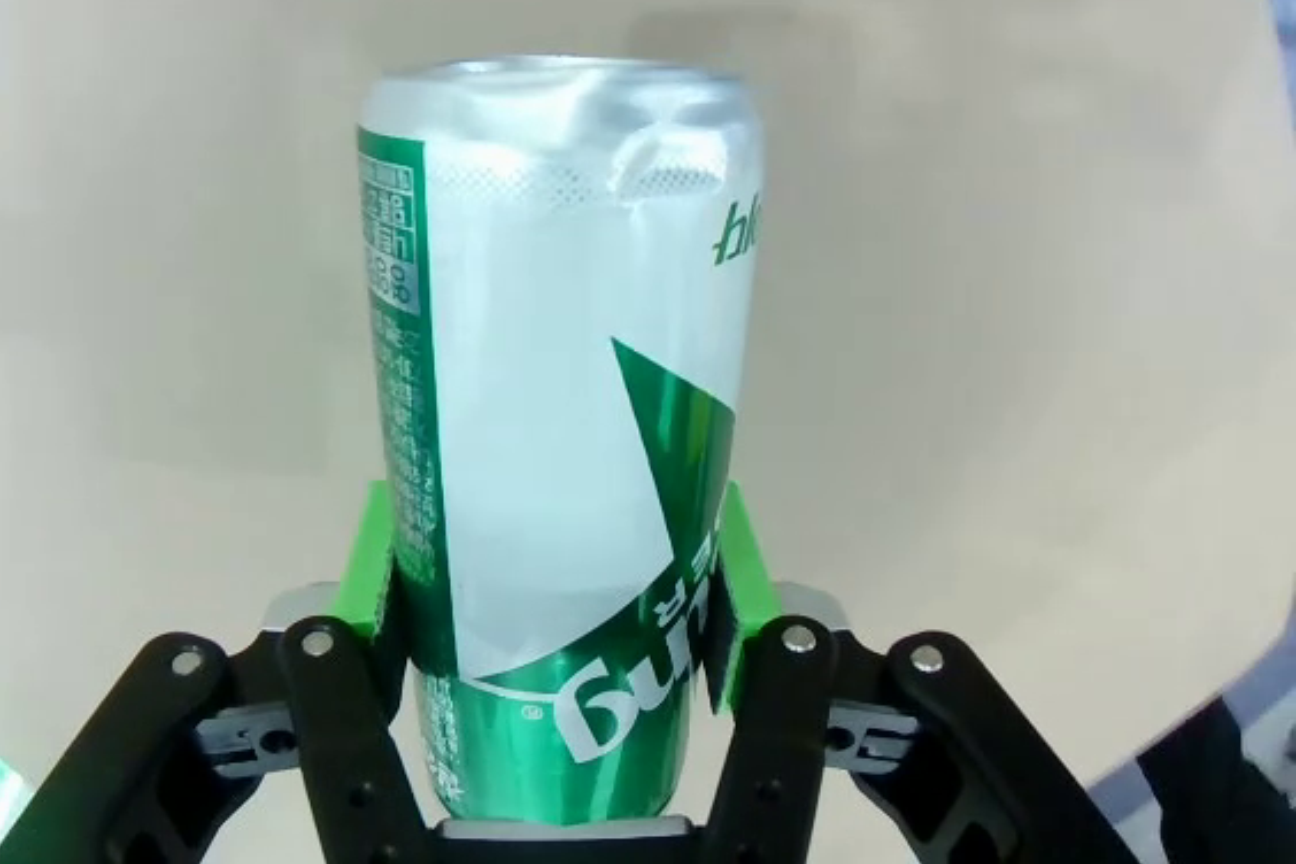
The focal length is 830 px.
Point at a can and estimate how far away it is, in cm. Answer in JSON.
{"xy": [564, 205], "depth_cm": 9.0}
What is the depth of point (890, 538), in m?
0.255
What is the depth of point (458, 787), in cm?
12.5
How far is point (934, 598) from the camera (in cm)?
26.7
